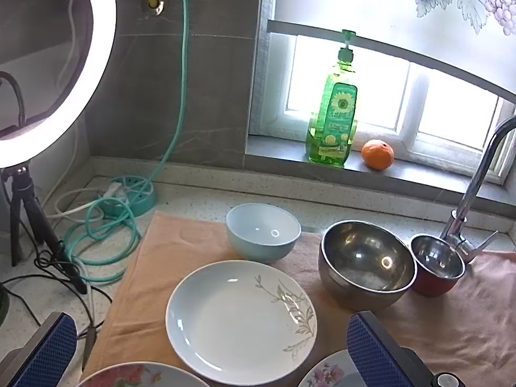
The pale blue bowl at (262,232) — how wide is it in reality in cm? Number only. 11
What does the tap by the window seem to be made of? Shiny metal
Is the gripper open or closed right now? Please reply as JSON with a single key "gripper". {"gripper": "open"}
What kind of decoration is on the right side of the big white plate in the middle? A leafy branch design
